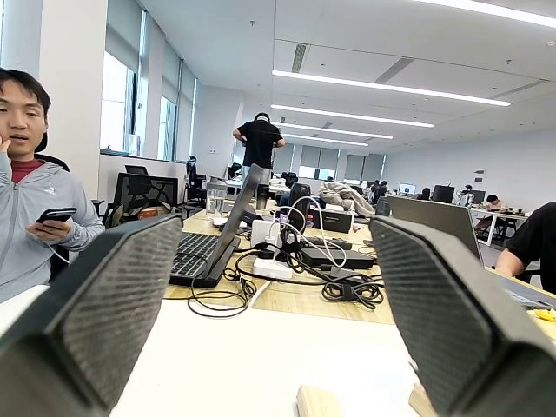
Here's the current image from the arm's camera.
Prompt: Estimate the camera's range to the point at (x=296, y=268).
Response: 66 centimetres or so.

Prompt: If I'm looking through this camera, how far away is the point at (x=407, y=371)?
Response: Approximately 34 centimetres.

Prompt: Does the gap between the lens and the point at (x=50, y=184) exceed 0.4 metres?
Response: Yes.

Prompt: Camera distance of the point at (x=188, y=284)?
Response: The camera is 51 centimetres from the point at (x=188, y=284).

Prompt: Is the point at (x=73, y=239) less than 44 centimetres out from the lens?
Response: No.

